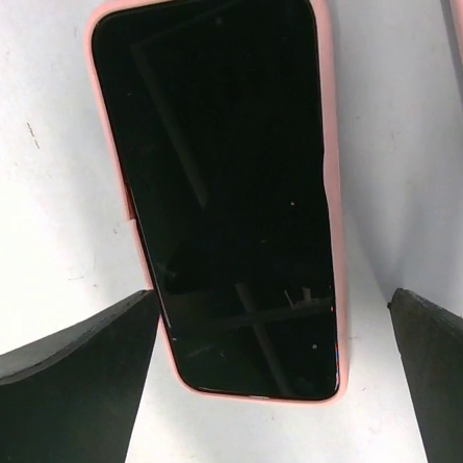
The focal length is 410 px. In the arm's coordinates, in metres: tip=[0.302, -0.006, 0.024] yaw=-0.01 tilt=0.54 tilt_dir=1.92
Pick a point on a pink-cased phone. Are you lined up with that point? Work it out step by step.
Pink-cased phone: pixel (322, 16)
Where the gripper would land: (274, 297)
Gap right in the image: about 0.014 m
Gap up in the image: about 0.090 m
Image right, in the arm's axes = (cos(yaw), sin(yaw)) = (cos(-0.01), sin(-0.01)) = (1.000, -0.010)
Image up, in the arm's axes = (-sin(yaw), cos(yaw)) = (0.010, 1.000)
Move = gap right * image right + gap up * image up = 0.014 * (1.000, -0.010) + 0.090 * (0.010, 1.000) = (0.015, 0.090) m
Target = tip + move = (0.302, -0.006) + (0.015, 0.090) = (0.317, 0.084) m
Length of the move = sqrt(0.015^2 + 0.090^2) = 0.091 m
Lined up (within 0.02 m)? 0.091 >= 0.02, so no
